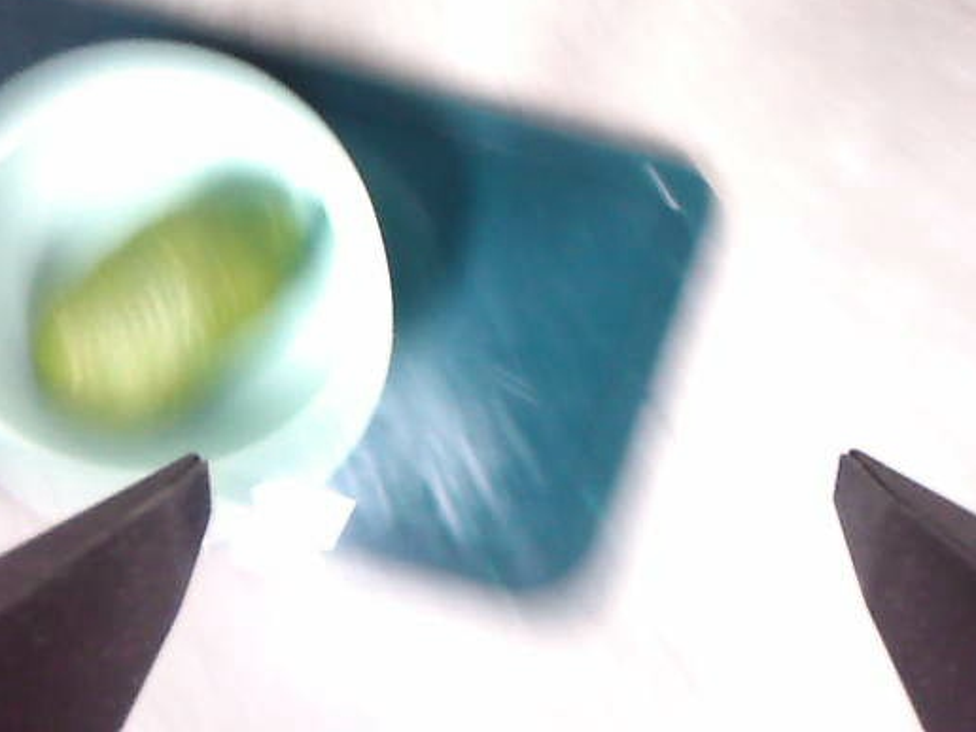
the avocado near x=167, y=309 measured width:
4 cm
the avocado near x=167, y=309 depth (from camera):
23 cm
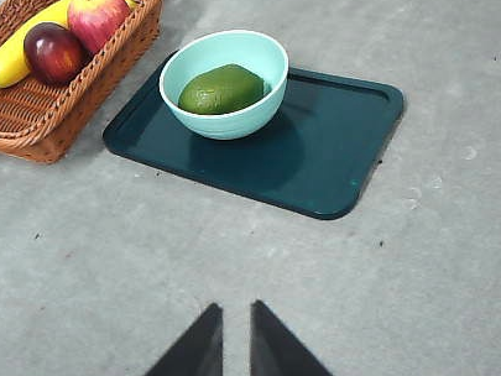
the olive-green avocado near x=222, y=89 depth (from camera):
50 cm
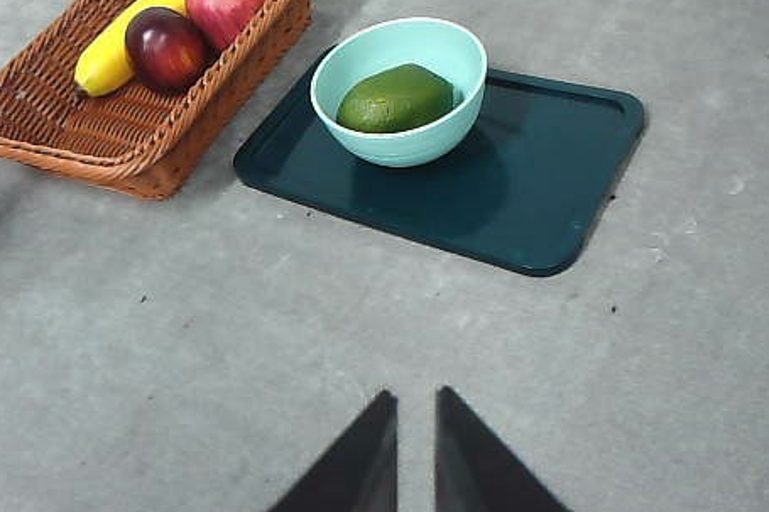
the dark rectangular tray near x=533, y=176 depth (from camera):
50 cm
